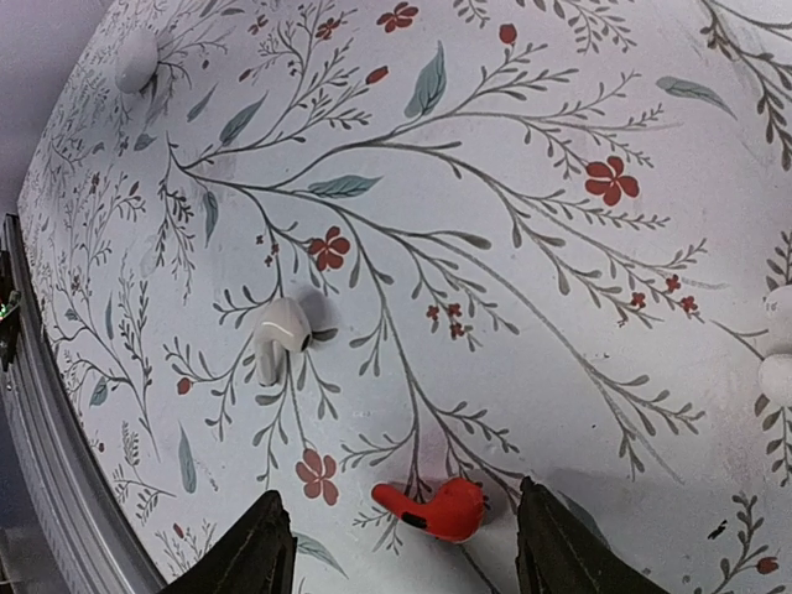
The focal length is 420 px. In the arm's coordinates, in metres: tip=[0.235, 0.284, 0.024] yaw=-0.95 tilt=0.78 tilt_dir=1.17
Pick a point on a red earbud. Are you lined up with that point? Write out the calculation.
Red earbud: pixel (436, 509)
Going straight down, the gripper lands at: (412, 505)
Gap right in the image ~ 0.007 m
Gap up in the image ~ -0.001 m
Image right, in the arm's axes = (cos(yaw), sin(yaw)) = (cos(-0.95), sin(-0.95)) = (0.582, -0.813)
Image up, in the arm's axes = (-sin(yaw), cos(yaw)) = (0.813, 0.582)
Move = gap right * image right + gap up * image up = 0.007 * (0.582, -0.813) + (-0.001) * (0.813, 0.582) = (0.003, -0.006) m
Target = tip + move = (0.235, 0.284) + (0.003, -0.006) = (0.238, 0.278) m
Length of the move = sqrt(0.003**2 + (-0.006)**2) = 0.007 m
Lined up (within 0.02 m)? 0.007 < 0.02, so yes
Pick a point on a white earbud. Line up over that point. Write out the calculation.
White earbud: pixel (281, 332)
Going straight down, the gripper lands at: (412, 505)
Gap right in the image ~ -0.041 m
Gap up in the image ~ 0.047 m
Image right, in the arm's axes = (cos(yaw), sin(yaw)) = (cos(-0.95), sin(-0.95)) = (0.582, -0.813)
Image up, in the arm's axes = (-sin(yaw), cos(yaw)) = (0.813, 0.582)
Move = gap right * image right + gap up * image up = -0.041 * (0.582, -0.813) + 0.047 * (0.813, 0.582) = (0.014, 0.061) m
Target = tip + move = (0.235, 0.284) + (0.014, 0.061) = (0.249, 0.345) m
Length of the move = sqrt(0.014**2 + 0.061**2) = 0.063 m
Lined up before the move (within 0.02 m)? 0.063 >= 0.02, so no
